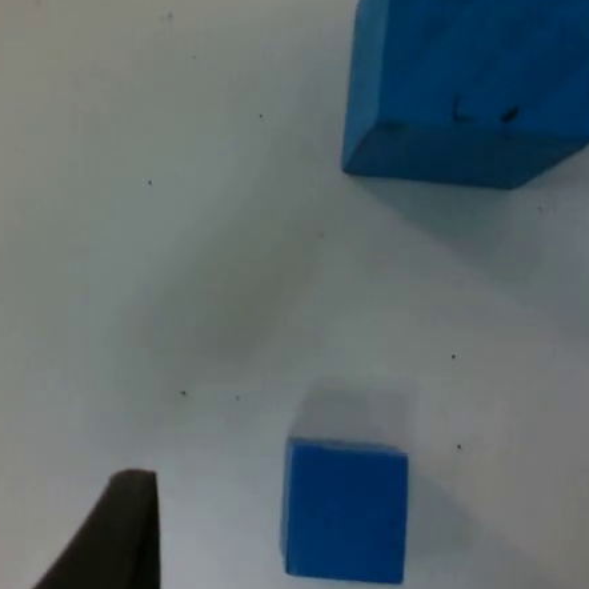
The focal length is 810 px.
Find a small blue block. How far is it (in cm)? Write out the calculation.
Pixel: (345, 489)
Endpoints: (283, 507), (405, 515)
Size in pixels = √((405 − 283)² + (515 − 507)²) = 122 px
True size ≈ 3.0 cm
Depth = focal length × true size ÷ size in pixels = 810 × 3.0 ÷ 122 = 19.9 cm
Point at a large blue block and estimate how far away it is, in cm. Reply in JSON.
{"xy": [476, 73], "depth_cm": 18.1}
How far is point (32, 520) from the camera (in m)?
0.23
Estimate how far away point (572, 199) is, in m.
0.23
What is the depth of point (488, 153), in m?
0.20
